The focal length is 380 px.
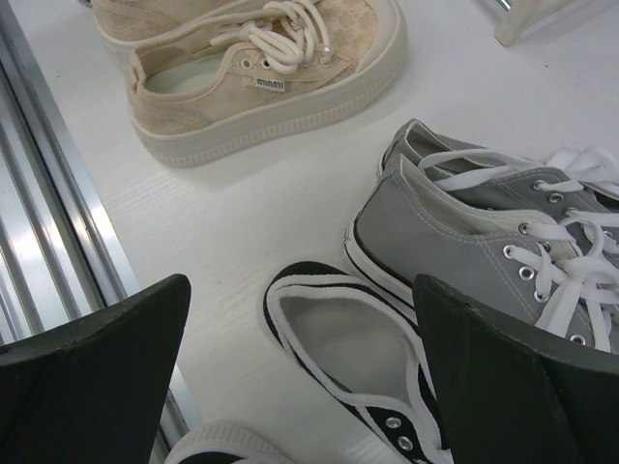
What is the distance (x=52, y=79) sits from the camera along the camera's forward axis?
358mm

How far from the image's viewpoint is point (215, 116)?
287mm

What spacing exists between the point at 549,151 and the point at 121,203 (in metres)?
0.378

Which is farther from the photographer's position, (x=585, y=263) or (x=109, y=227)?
(x=109, y=227)

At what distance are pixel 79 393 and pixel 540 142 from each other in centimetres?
37.8

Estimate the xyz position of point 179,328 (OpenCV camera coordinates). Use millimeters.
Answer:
(-48, 34, 140)

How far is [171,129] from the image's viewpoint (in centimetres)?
28.7

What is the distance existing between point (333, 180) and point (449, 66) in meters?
0.161

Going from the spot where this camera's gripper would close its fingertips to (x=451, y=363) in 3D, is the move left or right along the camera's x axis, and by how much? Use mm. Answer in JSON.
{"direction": "right", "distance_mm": 46}

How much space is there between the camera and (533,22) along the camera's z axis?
0.361m

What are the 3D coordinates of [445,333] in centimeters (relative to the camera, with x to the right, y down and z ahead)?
(4.2, 3.0, 11.8)

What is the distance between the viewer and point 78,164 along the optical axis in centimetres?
33.7

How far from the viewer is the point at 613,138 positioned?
334 mm

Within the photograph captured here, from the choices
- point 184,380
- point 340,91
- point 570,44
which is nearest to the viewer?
point 184,380

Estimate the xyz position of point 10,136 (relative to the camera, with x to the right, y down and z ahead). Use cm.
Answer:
(-27.5, -9.0, 34.4)

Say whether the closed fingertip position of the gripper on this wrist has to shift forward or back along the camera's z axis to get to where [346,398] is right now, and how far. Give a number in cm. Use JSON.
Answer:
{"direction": "forward", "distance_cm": 5.8}

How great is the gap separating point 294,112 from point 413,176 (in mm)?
123

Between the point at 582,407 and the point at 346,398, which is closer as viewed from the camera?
the point at 582,407

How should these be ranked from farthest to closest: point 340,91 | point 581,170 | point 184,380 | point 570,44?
point 570,44 > point 340,91 > point 184,380 > point 581,170

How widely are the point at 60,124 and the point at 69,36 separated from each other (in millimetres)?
97

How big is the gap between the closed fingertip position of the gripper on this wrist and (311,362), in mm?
89

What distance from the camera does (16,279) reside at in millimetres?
310

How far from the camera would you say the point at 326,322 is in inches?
11.47

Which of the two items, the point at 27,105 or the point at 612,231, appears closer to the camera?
the point at 612,231

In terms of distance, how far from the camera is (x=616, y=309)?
23.4cm

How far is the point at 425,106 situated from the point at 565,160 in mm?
143

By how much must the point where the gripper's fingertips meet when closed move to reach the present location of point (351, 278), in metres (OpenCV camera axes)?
(0.031, 0.008, 0.095)
